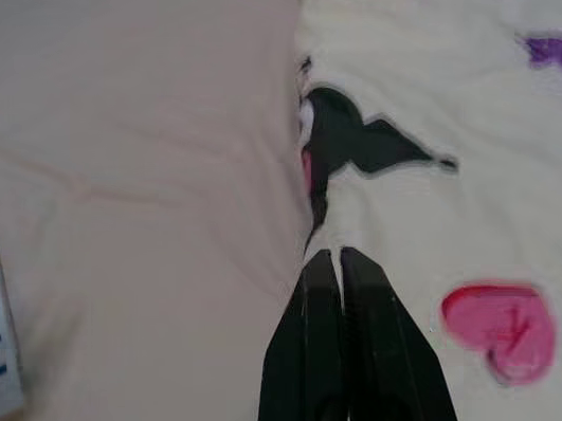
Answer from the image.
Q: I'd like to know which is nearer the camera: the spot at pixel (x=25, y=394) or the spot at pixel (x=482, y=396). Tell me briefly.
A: The spot at pixel (x=482, y=396) is closer.
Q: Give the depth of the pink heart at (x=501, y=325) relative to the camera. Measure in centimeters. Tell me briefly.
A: The depth is 27.9 centimeters.
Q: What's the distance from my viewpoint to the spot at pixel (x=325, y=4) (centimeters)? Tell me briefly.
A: The spot at pixel (x=325, y=4) sits about 52.0 centimeters away.
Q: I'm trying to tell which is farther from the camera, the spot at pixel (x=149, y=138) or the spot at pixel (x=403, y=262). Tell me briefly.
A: It would be the spot at pixel (x=149, y=138).
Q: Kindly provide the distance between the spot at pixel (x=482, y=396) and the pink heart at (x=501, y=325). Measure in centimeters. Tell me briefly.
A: Estimated: 4.8 centimeters.
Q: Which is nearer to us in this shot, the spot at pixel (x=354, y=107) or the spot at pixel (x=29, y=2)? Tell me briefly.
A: The nearer one is the spot at pixel (x=354, y=107).
